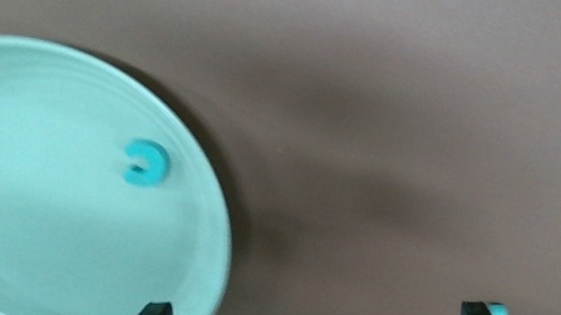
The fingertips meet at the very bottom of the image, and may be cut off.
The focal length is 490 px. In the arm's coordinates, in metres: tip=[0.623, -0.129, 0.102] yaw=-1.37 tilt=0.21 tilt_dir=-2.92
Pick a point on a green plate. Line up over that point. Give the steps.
Green plate: at (201, 200)
Where the gripper would land: (328, 184)
Error right in the picture ≈ -0.067 m
Error up in the picture ≈ -0.002 m
Picture right, in the arm's axes = (cos(yaw), sin(yaw)) = (cos(-1.37), sin(-1.37)) = (0.199, -0.980)
Picture up, in the arm's axes = (-sin(yaw), cos(yaw)) = (0.980, 0.199)
Move = error right · picture right + error up · picture up = -0.067 · (0.199, -0.980) + (-0.002) · (0.980, 0.199) = (-0.015, 0.065) m
New position = tip + move = (0.623, -0.129) + (-0.015, 0.065) = (0.608, -0.064) m
Length of the move = √((-0.015)² + 0.065²) = 0.067 m
Lined up before the move (within 0.02 m)? 0.067 ≥ 0.02, so no
